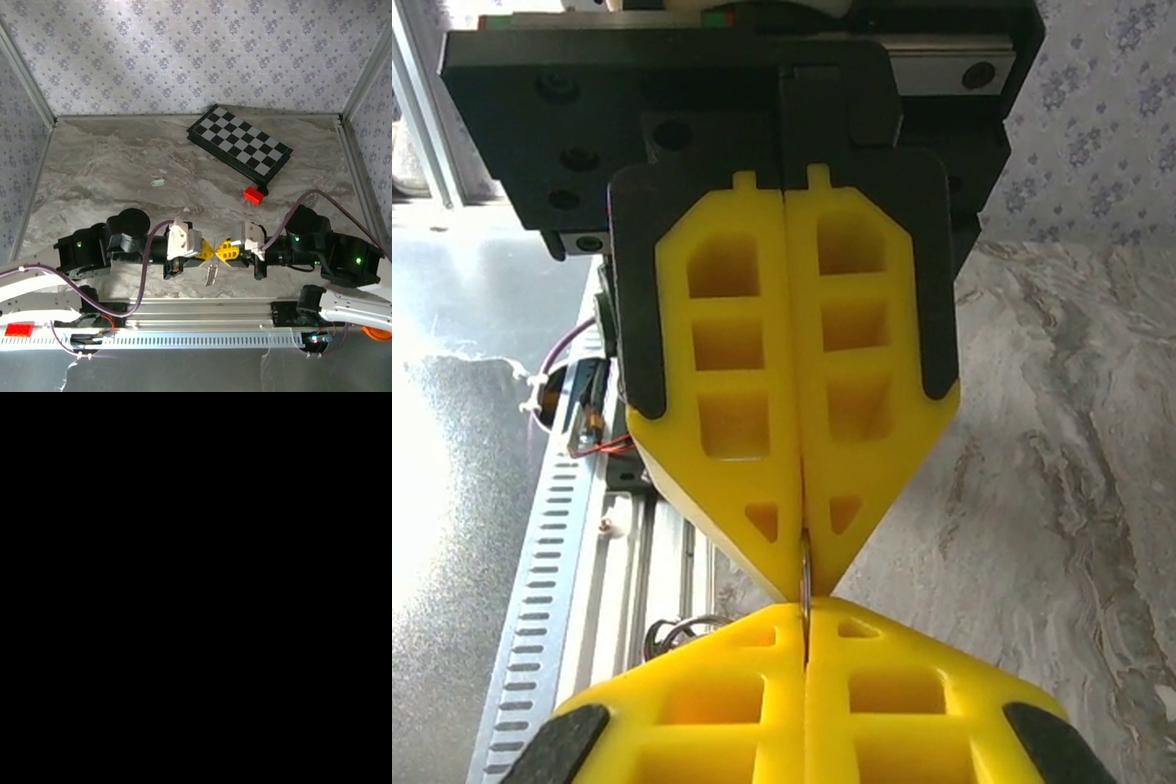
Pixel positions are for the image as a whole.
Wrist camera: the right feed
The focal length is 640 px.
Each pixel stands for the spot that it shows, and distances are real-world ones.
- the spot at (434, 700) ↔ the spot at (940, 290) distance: 40.9 cm
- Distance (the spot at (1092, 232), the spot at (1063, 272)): 15.0 cm
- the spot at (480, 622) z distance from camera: 40.7 cm
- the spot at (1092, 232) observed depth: 82.5 cm
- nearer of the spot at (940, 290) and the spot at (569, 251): the spot at (940, 290)
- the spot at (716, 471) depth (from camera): 9.3 cm
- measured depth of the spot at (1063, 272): 72.2 cm
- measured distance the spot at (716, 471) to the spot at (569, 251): 7.5 cm
